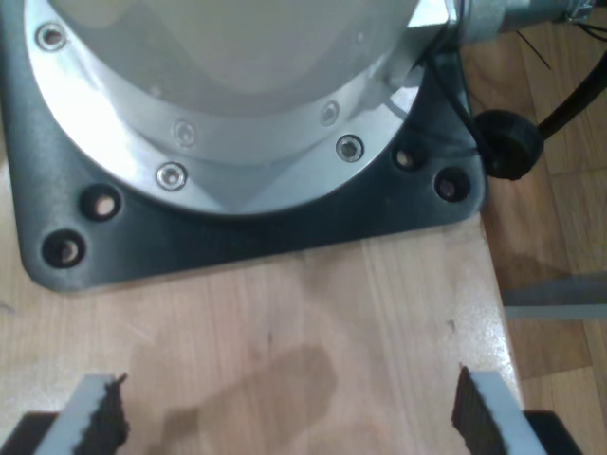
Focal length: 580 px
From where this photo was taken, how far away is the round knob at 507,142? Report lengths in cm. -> The depth is 19.6 centimetres.
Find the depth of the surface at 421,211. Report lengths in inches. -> It's 7.6 inches away.
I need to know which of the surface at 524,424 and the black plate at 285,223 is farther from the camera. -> The black plate at 285,223 sits farther back.
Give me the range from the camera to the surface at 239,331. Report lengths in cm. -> Maybe 18.4 centimetres.
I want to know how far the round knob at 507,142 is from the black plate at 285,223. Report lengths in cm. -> They're about 8.4 centimetres apart.
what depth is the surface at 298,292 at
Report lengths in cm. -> The depth is 18.8 centimetres.
